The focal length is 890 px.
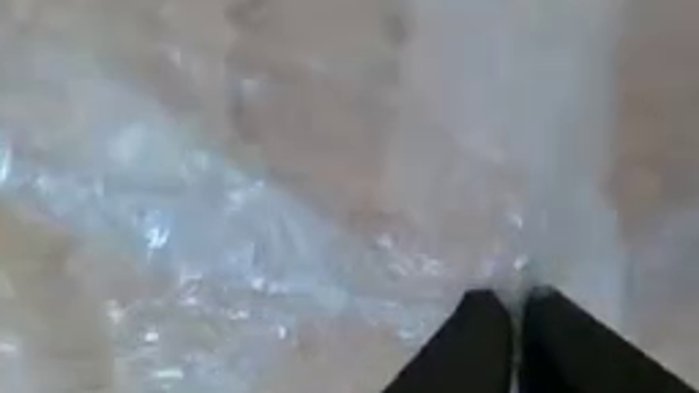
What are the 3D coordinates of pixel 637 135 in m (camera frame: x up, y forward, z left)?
(0.014, 0.199, -0.067)

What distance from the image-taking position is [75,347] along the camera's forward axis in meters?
0.21

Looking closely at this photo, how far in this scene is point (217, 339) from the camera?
20.6 centimetres

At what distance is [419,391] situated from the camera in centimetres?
7.5

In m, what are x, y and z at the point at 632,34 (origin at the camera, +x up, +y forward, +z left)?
(0.037, 0.194, -0.064)

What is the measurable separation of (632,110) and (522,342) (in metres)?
0.12

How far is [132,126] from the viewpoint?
0.19 meters

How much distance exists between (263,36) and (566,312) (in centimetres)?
11.6

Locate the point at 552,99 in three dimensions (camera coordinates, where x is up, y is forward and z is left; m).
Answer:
(0.022, 0.198, -0.047)

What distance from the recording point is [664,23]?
0.19 m

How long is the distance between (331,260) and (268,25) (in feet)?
0.18

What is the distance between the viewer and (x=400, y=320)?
0.668ft

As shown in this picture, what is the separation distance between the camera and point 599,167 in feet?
0.66

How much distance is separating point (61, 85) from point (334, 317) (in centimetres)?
7.7

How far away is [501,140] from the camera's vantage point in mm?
200

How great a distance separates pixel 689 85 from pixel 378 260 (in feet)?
0.27

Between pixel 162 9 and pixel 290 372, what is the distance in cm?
8.5

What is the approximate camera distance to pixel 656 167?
0.20 meters
